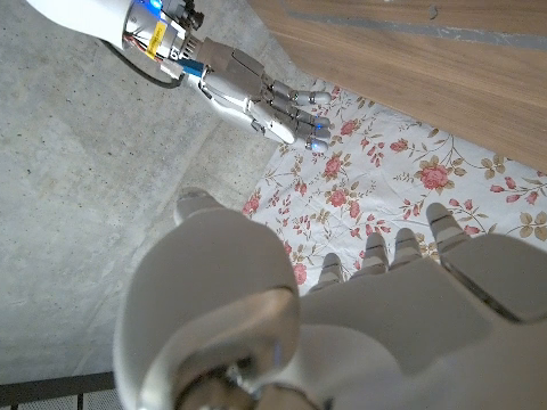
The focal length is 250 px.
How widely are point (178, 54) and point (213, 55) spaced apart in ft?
0.124

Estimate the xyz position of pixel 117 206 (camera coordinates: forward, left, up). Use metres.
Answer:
(0.852, 0.478, -0.007)

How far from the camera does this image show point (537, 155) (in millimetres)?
361

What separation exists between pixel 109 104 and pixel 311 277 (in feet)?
2.210

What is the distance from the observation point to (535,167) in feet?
1.263

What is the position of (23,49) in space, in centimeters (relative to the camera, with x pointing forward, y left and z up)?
(62.2, 52.7, 30.3)

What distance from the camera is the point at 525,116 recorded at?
326mm

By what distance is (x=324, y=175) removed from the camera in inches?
28.66

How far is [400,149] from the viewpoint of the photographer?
1.910ft

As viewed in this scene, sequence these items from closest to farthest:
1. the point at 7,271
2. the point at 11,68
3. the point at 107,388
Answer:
the point at 11,68
the point at 7,271
the point at 107,388

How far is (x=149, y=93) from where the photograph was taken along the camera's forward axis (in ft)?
2.496

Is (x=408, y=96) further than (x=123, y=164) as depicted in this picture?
No

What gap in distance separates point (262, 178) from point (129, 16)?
65.7cm

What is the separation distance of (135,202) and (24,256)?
303 mm

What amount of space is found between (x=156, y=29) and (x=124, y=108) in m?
0.540

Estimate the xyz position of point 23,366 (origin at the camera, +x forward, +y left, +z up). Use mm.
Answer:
(927, 825, -497)

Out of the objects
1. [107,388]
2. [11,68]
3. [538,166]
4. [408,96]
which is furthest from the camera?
[107,388]

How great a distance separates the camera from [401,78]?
48.9 cm

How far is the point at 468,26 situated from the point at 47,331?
1.306m

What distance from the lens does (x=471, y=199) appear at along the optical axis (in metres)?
0.443

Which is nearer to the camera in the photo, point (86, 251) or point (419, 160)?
point (419, 160)

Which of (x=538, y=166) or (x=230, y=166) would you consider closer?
(x=538, y=166)

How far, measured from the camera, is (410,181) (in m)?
0.538
